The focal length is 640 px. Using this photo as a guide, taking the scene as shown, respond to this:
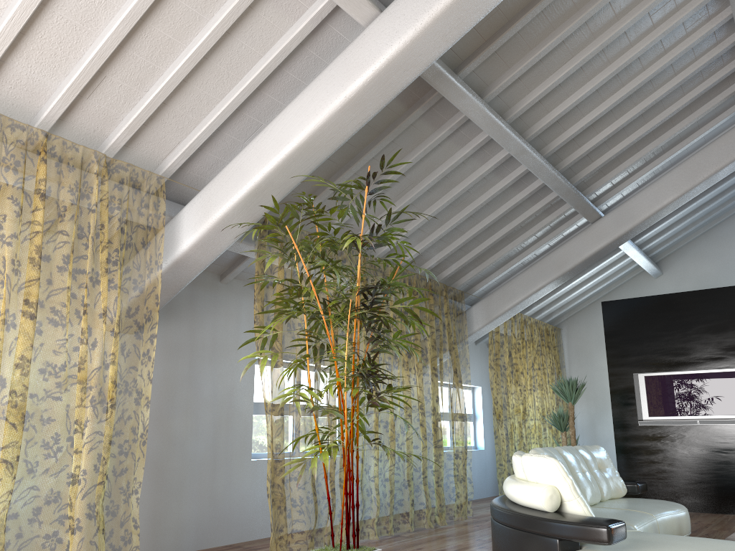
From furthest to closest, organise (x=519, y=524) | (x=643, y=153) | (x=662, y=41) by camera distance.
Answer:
(x=643, y=153) → (x=662, y=41) → (x=519, y=524)

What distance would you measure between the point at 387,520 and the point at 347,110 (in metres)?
7.00

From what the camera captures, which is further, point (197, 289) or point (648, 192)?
point (648, 192)

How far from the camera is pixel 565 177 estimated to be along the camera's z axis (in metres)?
6.61

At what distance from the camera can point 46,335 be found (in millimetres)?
9000

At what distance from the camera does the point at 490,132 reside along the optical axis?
5.02 metres

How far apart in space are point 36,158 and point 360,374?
26.0 ft

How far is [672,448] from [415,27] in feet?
21.0

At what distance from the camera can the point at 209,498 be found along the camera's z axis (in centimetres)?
526

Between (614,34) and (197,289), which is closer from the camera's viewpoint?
(614,34)

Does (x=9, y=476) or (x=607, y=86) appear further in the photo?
(x=9, y=476)

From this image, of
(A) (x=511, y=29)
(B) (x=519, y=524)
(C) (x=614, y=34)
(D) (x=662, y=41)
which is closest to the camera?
(B) (x=519, y=524)

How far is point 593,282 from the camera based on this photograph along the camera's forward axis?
31.5ft

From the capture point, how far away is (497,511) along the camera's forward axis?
3.42 metres

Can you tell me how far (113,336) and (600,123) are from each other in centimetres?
685

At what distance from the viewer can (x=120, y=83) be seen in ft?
12.2

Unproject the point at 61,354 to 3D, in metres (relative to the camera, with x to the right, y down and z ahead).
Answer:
(-4.28, 1.11, 8.91)

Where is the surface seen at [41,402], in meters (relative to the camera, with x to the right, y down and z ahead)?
(-4.40, 1.71, 8.59)

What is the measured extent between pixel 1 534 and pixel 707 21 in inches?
548

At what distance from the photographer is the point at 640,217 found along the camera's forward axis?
6843 mm

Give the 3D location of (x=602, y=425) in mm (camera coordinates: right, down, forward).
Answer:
(3608, 2297, 9769)

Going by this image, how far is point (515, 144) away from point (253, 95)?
89.6 inches

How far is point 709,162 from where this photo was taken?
6.55m
